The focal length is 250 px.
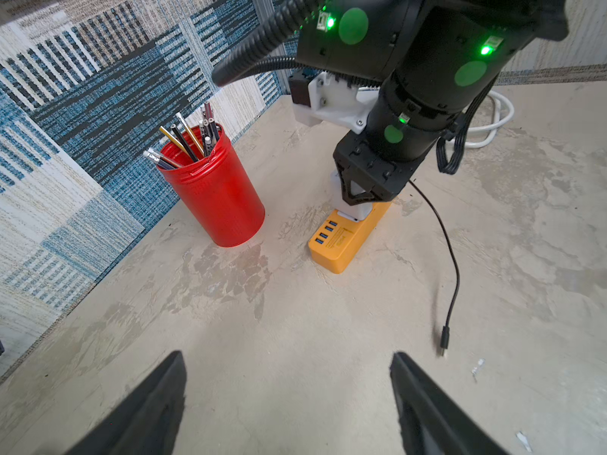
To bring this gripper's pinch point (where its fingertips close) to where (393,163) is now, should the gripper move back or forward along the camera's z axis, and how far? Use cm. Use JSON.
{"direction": "forward", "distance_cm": 12.5}

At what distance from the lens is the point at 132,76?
0.464 metres

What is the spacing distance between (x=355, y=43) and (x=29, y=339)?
0.624 metres

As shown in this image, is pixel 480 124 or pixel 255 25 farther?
pixel 255 25

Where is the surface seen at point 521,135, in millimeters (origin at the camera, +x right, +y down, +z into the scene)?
(322, -129, 390)

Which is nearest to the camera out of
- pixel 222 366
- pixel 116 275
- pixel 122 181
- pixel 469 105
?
pixel 469 105

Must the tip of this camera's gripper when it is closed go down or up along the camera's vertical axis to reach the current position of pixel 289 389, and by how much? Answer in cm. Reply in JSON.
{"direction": "down", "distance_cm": 10.7}

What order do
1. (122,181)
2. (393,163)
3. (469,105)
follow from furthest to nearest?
1. (122,181)
2. (393,163)
3. (469,105)

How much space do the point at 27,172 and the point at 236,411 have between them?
0.461m

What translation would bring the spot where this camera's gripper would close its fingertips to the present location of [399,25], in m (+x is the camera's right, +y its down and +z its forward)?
(0.055, -0.147, 0.036)

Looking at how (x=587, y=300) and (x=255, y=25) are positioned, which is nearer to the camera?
(x=587, y=300)

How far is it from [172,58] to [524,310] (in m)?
0.685

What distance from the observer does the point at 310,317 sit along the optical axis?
0.306 meters

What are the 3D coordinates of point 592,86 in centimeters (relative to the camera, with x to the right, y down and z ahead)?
(44.4, -20.4, 41.0)

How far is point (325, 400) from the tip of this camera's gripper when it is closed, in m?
0.191

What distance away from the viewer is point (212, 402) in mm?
277

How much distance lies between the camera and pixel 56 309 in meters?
0.436

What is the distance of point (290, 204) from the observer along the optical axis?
439 mm

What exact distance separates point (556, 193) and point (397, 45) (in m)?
0.314

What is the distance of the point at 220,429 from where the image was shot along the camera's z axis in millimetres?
259

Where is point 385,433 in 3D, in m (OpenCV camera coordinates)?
(0.069, 0.164, 0.226)

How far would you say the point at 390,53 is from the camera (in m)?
0.141

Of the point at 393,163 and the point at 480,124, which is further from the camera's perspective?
the point at 480,124

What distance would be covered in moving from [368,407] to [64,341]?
46.6 cm

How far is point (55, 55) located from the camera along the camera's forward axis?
1.224 ft

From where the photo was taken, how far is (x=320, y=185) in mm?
448

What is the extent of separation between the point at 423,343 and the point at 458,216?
0.163m
